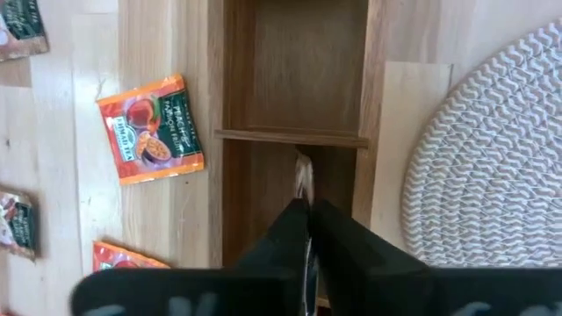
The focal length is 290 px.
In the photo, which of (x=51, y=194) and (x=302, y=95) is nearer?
(x=302, y=95)

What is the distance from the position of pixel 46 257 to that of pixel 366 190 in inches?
11.21

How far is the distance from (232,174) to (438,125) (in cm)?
12.3

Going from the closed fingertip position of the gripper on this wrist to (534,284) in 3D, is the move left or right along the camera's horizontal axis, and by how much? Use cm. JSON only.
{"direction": "right", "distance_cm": 2.1}

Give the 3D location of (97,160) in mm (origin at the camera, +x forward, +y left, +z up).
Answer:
(219, 143, 0)

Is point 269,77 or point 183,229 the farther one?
point 183,229

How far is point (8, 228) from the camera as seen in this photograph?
9.92 inches

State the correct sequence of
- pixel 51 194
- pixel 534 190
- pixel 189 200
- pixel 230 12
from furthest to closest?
pixel 51 194 → pixel 189 200 → pixel 230 12 → pixel 534 190

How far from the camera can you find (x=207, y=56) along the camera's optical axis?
0.595 ft

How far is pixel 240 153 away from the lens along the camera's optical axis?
0.601 ft

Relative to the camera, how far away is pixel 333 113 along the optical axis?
6.46 inches

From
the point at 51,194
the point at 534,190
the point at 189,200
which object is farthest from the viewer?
the point at 51,194

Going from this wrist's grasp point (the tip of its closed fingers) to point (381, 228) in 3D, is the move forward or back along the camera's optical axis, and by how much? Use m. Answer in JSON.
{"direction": "forward", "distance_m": 0.059}

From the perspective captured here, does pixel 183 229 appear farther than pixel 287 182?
Yes

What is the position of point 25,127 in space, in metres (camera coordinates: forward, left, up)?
(0.235, 0.214, 0.027)

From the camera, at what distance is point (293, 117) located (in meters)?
0.17

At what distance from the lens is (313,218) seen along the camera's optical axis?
0.323 ft

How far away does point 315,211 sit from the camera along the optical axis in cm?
9.7

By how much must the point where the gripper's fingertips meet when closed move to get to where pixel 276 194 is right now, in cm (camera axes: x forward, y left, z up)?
(7.2, 1.4, -0.3)

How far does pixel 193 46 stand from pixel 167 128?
5.7 centimetres

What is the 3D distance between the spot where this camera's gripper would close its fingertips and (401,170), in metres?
0.08

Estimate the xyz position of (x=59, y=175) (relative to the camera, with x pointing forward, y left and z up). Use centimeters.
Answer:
(23.3, 18.4, -1.2)

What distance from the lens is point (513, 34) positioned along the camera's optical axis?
0.448 ft

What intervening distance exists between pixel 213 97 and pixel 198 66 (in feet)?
0.07

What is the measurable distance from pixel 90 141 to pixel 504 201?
274 millimetres

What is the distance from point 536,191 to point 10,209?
0.38 meters

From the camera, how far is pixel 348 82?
16.0 centimetres
